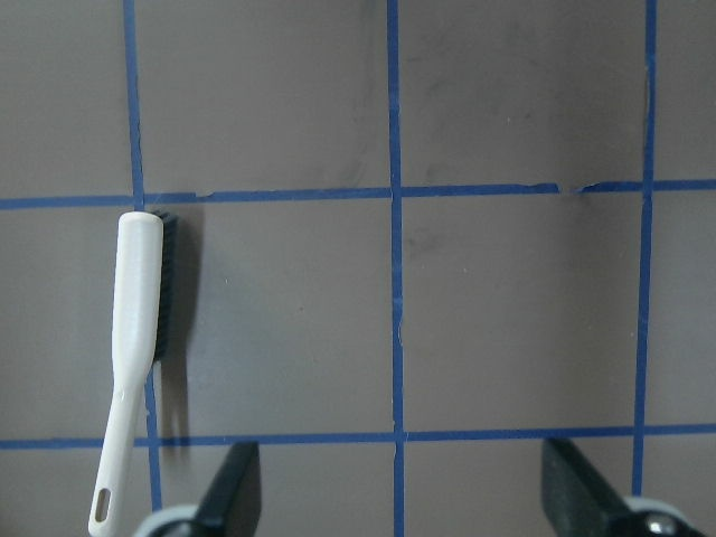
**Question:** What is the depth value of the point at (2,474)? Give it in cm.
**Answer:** Approximately 52.0 centimeters.

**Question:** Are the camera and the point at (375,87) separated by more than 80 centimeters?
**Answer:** No.

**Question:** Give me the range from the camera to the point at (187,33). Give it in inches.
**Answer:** Approximately 18.7 inches.

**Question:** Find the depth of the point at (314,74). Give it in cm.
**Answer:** Approximately 47.8 centimeters.

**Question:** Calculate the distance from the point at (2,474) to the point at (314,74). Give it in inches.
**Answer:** Approximately 19.9 inches.

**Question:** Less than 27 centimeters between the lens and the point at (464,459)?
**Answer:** No.

